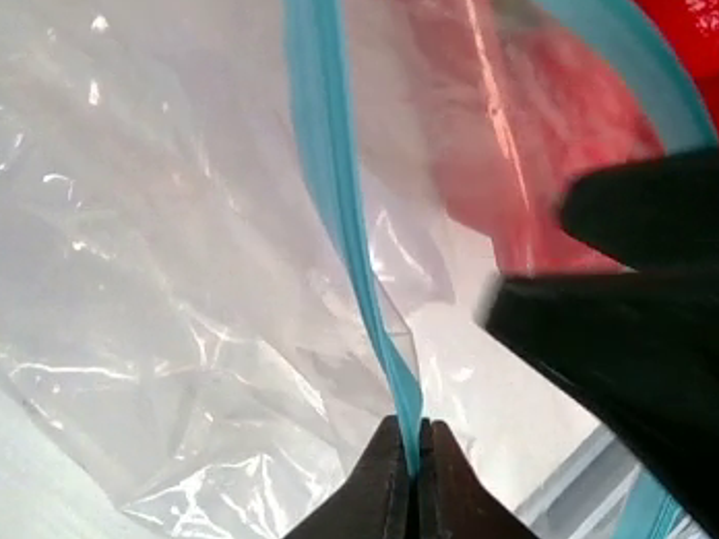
which farther pixel (699,447) vs pixel (370,42)	Pixel (370,42).
viewer distance to pixel (501,411)	15 in.
lens-to-pixel (358,102) distance	13 in.
